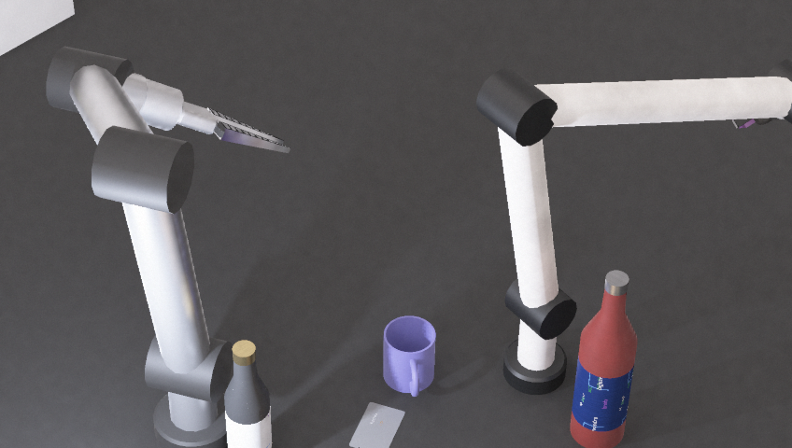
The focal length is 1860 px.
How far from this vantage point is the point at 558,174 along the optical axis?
300.0 centimetres

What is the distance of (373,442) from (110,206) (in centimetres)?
63.6

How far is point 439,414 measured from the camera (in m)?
2.62

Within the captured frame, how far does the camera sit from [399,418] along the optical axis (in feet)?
8.59

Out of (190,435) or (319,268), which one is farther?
(319,268)

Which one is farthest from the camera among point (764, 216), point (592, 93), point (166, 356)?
point (764, 216)

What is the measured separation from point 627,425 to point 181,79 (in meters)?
1.03

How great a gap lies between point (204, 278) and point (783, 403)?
0.88m

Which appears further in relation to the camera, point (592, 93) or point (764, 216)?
point (764, 216)

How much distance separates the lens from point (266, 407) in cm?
245.8

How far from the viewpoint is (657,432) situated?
102.63 inches

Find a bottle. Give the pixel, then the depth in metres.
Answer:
(604,370), 2.469 metres

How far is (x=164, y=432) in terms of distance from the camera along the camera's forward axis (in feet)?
8.37

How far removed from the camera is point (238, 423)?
245.8 centimetres

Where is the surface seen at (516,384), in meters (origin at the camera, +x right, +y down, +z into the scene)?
(0.173, 0.228, 2.647)

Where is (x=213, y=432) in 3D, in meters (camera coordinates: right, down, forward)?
(-0.251, 0.287, 2.551)

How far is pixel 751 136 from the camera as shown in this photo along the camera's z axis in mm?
3073

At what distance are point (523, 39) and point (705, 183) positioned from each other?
1.516 ft
